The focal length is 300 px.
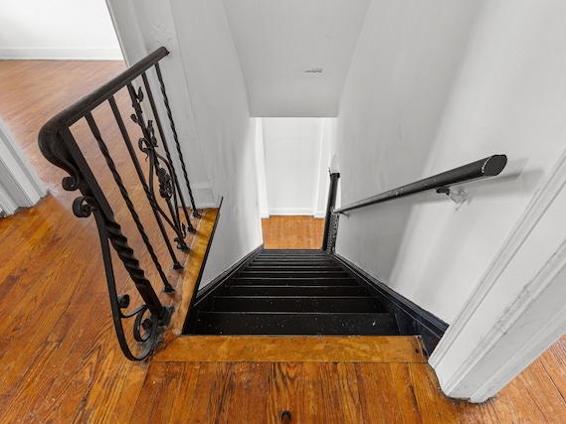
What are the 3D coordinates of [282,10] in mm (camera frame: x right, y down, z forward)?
(-4, -1647, 2433)

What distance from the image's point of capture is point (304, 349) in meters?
1.11

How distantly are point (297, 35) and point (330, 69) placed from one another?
0.62 m

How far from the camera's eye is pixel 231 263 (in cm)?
260

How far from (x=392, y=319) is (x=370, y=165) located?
3.64 ft

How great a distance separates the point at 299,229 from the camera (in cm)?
623

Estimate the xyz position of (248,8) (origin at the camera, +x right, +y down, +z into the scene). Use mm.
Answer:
(-271, -1613, 2371)

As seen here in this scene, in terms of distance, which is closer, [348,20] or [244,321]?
[244,321]

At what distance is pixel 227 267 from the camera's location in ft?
7.96

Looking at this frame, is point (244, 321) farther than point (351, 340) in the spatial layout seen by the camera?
Yes

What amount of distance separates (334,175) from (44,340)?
150 inches

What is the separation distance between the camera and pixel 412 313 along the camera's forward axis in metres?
1.27

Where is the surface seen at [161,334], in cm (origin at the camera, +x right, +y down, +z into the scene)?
(-47, 48, 118)

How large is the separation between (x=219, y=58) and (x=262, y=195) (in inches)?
163

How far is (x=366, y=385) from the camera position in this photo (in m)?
1.00

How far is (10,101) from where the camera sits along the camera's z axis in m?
3.02

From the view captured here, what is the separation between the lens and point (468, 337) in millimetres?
784

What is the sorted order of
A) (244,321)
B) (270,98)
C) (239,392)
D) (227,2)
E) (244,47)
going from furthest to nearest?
1. (270,98)
2. (244,47)
3. (227,2)
4. (244,321)
5. (239,392)

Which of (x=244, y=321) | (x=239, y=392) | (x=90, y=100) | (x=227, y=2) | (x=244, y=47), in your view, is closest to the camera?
(x=90, y=100)

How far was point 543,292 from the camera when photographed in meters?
0.57

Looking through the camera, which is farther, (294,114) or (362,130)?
(294,114)

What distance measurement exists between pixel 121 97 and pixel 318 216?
13.9 feet

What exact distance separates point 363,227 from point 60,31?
5.04 metres
